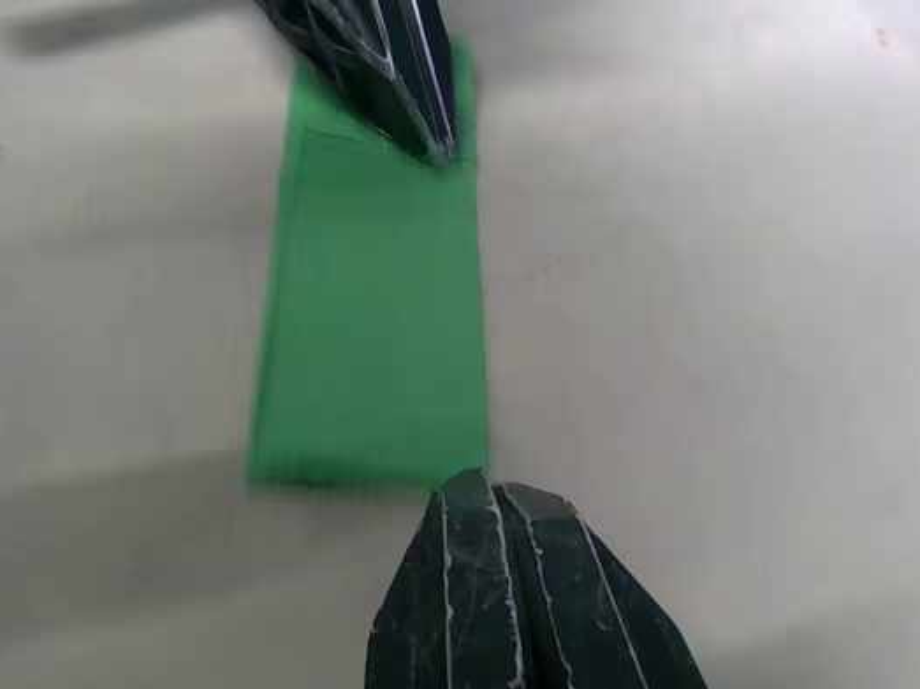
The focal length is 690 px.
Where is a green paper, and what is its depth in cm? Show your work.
Pixel: (372, 391)
Edge pixels: (270, 267), (477, 267)
Span in pixels = 477 - 270 = 207 px
Physical span ≈ 3.6 cm
Distance = focal length * physical span / span in pixels = 690 * 3.6 / 207 = 12.0 cm
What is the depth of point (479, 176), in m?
0.136
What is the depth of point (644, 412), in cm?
11.9
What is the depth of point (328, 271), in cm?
12.0
